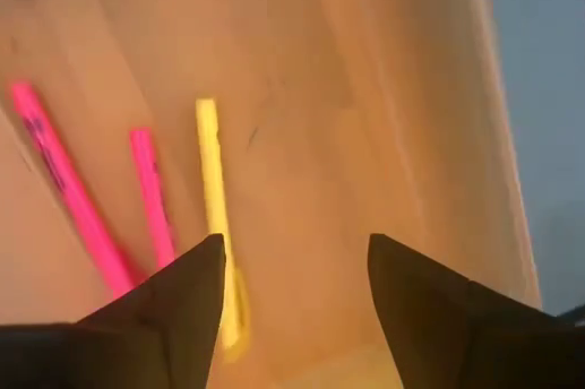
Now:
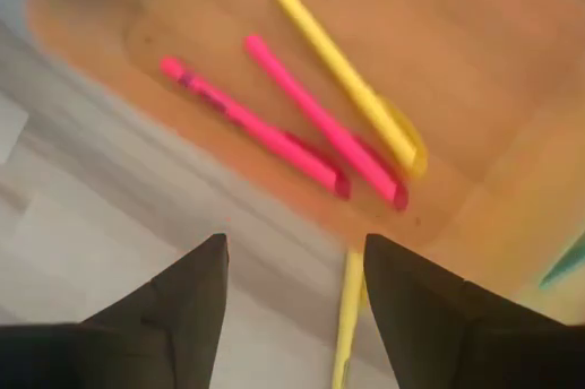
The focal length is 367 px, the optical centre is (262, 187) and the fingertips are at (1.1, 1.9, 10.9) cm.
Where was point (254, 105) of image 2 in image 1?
[101, 204]
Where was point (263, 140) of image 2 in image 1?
[93, 250]
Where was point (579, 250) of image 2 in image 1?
out of view
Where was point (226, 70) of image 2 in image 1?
[97, 150]
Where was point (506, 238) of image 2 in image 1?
out of view
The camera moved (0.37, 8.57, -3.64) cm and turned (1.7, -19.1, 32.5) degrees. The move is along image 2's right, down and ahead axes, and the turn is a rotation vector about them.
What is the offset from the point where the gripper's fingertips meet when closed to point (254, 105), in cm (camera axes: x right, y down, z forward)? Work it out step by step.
Match in image 1: (101, 204)
Lens distortion: small
Corrected for the turn = (101, 204) rotated by (-1.7, 19.1, -32.5) degrees = (260, 258)
Parallax in y = 258 − 105 = 153 px
Pixels from centre = 258 − 187 = 71 px
Depth = (focal length × move down − pixels from centre × move ahead) / parallax = (367 × 8.57 − 71 × (-3.64)) / 153 = (3145.19 − (-258.44)) / 153 = 3403.63 / 153 = 22.2 cm
Right of the camera = (x − centre x) × depth / focal length = (254 − 262) × 22.2 / 367 = -0.5 cm
Down from the camera = (y − centre y) × depth / focal length = (105 − 187) × 22.2 / 367 = -5.0 cm
Offset = (right, down, depth) − fingertips = (-0.5, -5.0, 22.2) − (1.1, 1.9, 10.9) = (-1.6, -6.9, 11.3) cm
Between the fingers? no
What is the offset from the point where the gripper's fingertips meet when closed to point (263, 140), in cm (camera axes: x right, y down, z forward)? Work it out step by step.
Match in image 1: (93, 250)
Lens distortion: small
Corrected for the turn = (93, 250) rotated by (-1.7, 19.1, -32.5) degrees = (277, 299)
Parallax in y = 299 − 140 = 159 px
Pixels from centre = 299 − 187 = 112 px
Depth = (focal length × move down − pixels from centre × move ahead) / parallax = (367 × 8.57 − 112 × (-3.64)) / 159 = (3145.19 − (-407.68)) / 159 = 3552.87 / 159 = 22.3 cm
Right of the camera = (x − centre x) × depth / focal length = (263 − 262) × 22.3 / 367 = 0.1 cm
Down from the camera = (y − centre y) × depth / focal length = (140 − 187) × 22.3 / 367 = -2.9 cm
Offset = (right, down, depth) − fingertips = (0.1, -2.9, 22.3) − (1.1, 1.9, 10.9) = (-1.0, -4.8, 11.4) cm
Between the fingers? no
